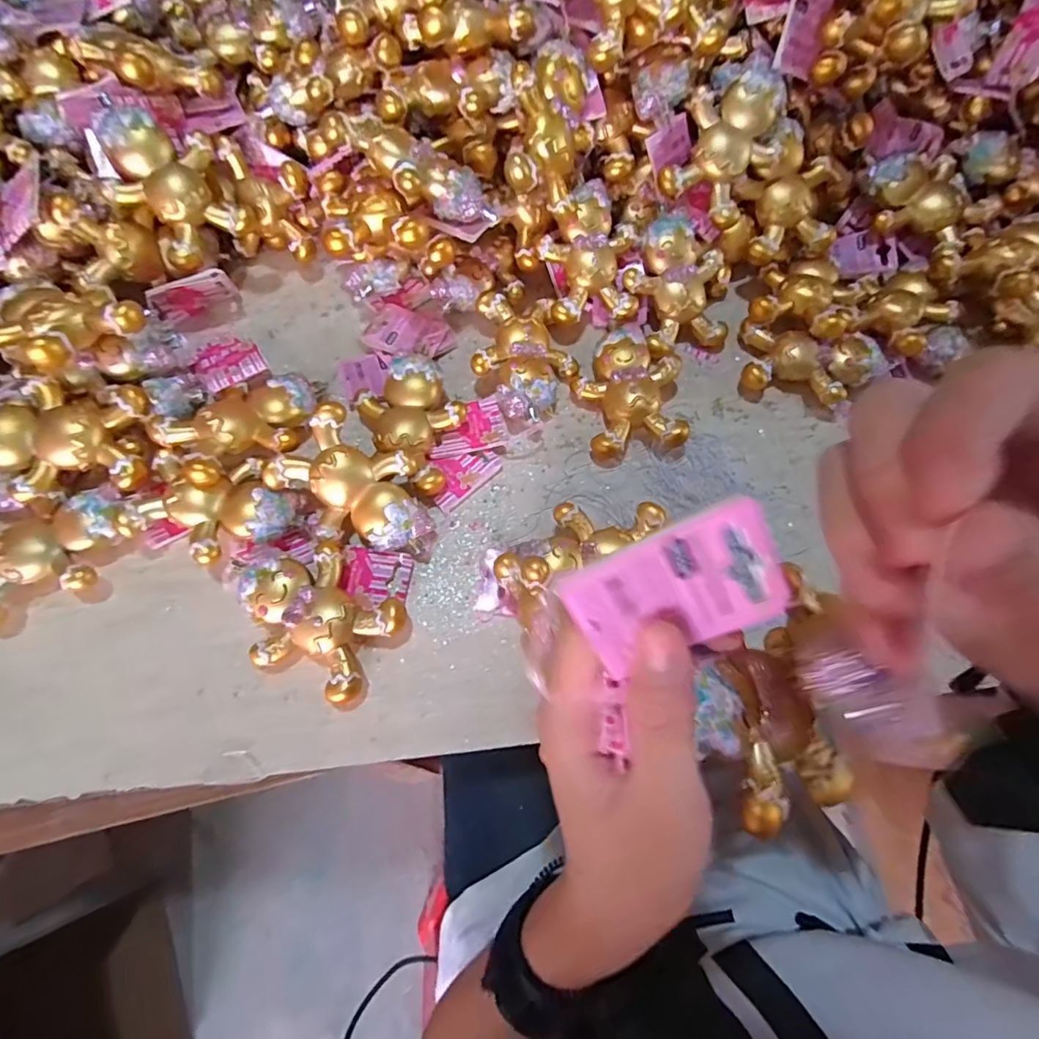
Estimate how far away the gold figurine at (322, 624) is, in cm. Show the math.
Opposite edges: (255, 550), (396, 637)
Physical span ≈ 10.8 cm
Span in pixels = √((396 - 255)² + (637 - 550)²) = 166 px
Focal length ≈ 530 px
Distance from the camera = focal length · physical span / span in pixels = 530 · 10.8 / 166 = 34.5 cm
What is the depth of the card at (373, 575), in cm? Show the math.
Opposite edges: (343, 571), (411, 582)
Physical span ≈ 4.8 cm
Span in pixels = √((411 - 343)² + (582 - 571)²) = 69 px
Distance from the camera = focal length · physical span / span in pixels = 530 · 4.8 / 69 = 36.9 cm
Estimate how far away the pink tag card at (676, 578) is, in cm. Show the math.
Opposite edges: (577, 628), (776, 541)
Physical span ≈ 6.3 cm
Span in pixels = √((776 - 577)² + (628 - 541)²) = 217 px
Distance from the camera = focal length · physical span / span in pixels = 530 · 6.3 / 217 = 15.4 cm
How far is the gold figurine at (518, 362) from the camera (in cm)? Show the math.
Opposite edges: (479, 298), (554, 411)
Physical span ≈ 10.9 cm
Span in pixels = √((554 - 479)² + (411 - 298)²) = 136 px
Distance from the camera = focal length · physical span / span in pixels = 530 · 10.9 / 136 = 42.5 cm
